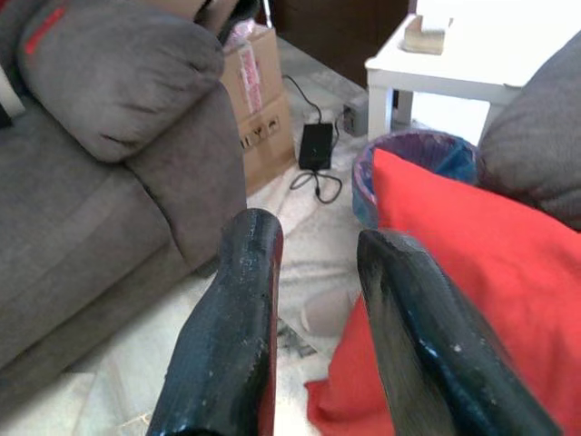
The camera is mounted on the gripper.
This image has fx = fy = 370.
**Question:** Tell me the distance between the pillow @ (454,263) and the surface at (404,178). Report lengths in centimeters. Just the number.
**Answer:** 10.8

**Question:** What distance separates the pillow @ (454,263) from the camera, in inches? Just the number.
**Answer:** 13.5

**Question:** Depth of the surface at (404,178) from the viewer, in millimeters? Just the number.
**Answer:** 403

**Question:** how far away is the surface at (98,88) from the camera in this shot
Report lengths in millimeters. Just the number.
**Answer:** 544

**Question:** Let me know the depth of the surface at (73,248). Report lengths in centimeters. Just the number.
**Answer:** 57.2

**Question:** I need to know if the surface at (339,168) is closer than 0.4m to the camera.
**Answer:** No.

